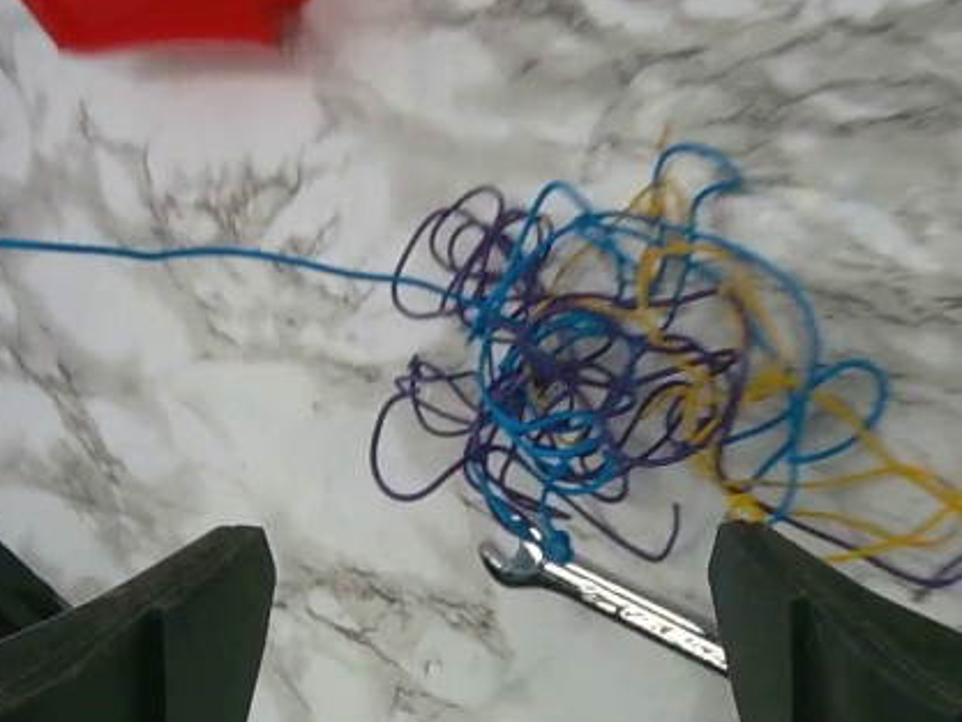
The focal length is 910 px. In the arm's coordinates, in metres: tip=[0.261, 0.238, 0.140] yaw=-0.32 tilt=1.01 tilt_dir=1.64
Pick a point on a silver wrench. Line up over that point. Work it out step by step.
Silver wrench: pixel (686, 633)
Spot straight below the gripper: (735, 500)
Offset right in the picture: about -0.016 m
Offset up in the picture: about -0.039 m
Picture right, in the arm's axes = (cos(yaw), sin(yaw)) = (cos(-0.32), sin(-0.32)) = (0.949, -0.315)
Picture up, in the arm's axes = (-sin(yaw), cos(yaw)) = (0.315, 0.949)
Move = offset right * picture right + offset up * picture up = -0.016 * (0.949, -0.315) + (-0.039) * (0.315, 0.949) = (-0.027, -0.032) m
Target = tip + move = (0.261, 0.238) + (-0.027, -0.032) = (0.234, 0.206) m
Length of the move = sqrt((-0.027)^2 + (-0.032)^2) = 0.042 m
Already lined up (within 0.02 m)? 0.042 >= 0.02, so no
